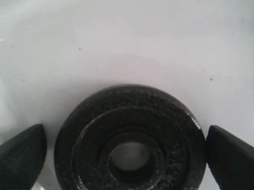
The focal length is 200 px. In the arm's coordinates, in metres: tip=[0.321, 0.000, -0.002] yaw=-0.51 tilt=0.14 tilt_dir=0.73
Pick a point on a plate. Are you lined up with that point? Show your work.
Plate: at (130, 146)
Where the gripper would land: (125, 138)
Offset right in the picture ≈ 0.004 m
Offset up in the picture ≈ -0.007 m
Picture right, in the arm's axes = (cos(yaw), sin(yaw)) = (cos(-0.51), sin(-0.51)) = (0.873, -0.488)
Picture up, in the arm's axes = (-sin(yaw), cos(yaw)) = (0.488, 0.873)
Move = offset right * picture right + offset up * picture up = 0.004 * (0.873, -0.488) + (-0.007) * (0.488, 0.873) = (0.000, -0.008) m
New position = tip + move = (0.321, 0.000) + (0.000, -0.008) = (0.321, -0.008) m
Length of the move = sqrt(0.000^2 + (-0.008)^2) = 0.008 m
Lined up (within 0.02 m)? 0.008 < 0.02, so yes
